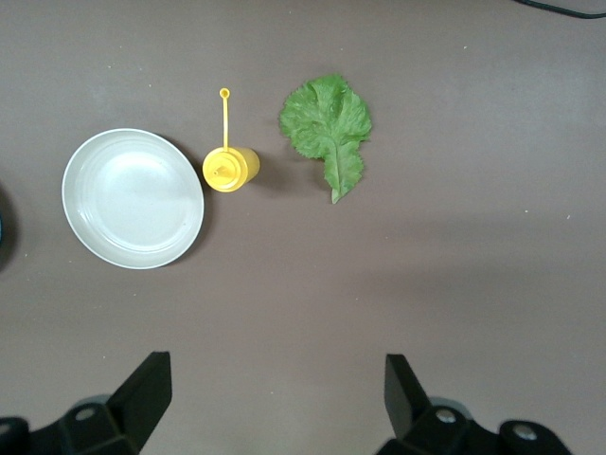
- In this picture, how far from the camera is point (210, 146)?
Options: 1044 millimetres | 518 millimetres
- 518 millimetres
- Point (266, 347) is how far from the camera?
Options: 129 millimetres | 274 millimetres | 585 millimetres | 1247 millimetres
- 585 millimetres
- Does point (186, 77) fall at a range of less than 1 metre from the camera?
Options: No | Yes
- Yes
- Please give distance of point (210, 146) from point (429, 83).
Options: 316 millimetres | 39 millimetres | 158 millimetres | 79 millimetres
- 316 millimetres
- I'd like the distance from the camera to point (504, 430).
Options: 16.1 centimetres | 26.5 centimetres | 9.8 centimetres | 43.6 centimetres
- 9.8 centimetres
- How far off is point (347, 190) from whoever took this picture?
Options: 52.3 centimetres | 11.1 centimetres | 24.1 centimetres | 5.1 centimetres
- 52.3 centimetres
